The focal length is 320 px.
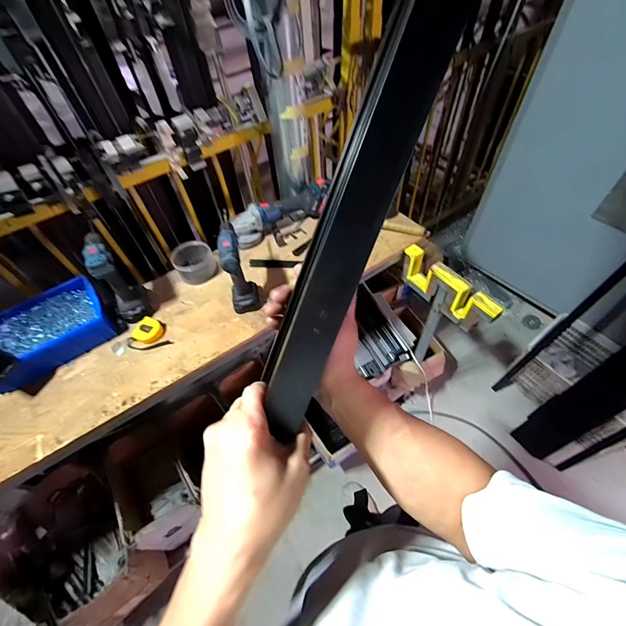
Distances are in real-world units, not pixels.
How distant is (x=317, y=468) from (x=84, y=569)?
88.6 cm

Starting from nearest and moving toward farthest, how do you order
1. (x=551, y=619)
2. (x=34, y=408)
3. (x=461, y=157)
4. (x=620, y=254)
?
(x=551, y=619), (x=34, y=408), (x=620, y=254), (x=461, y=157)

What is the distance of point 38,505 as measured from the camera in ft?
3.589

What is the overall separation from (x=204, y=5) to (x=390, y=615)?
1179 mm

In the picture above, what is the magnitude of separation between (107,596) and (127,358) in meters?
0.809

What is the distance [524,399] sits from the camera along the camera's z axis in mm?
1609

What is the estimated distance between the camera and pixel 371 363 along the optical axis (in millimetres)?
1240

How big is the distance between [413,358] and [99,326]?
1099 mm

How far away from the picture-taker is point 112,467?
108.1 centimetres

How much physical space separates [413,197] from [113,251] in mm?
1755

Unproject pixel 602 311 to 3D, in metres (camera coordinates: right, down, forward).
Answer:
(1.311, -0.009, 1.444)

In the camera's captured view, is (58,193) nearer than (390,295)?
Yes

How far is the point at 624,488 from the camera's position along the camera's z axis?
1343 mm

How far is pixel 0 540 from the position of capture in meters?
1.023

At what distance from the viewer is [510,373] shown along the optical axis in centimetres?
165.3

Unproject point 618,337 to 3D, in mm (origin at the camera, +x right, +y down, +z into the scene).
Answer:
(1384, 110, 1445)

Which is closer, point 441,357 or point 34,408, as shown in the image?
point 34,408

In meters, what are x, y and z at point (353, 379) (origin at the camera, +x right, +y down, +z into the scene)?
(0.042, 0.069, 0.334)

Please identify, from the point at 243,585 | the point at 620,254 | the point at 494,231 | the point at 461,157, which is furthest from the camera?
the point at 461,157

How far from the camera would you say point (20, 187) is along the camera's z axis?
2.561 feet

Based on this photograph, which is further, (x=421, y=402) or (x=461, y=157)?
(x=461, y=157)

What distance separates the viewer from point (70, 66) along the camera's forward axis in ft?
2.805

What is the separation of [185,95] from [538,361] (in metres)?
1.772
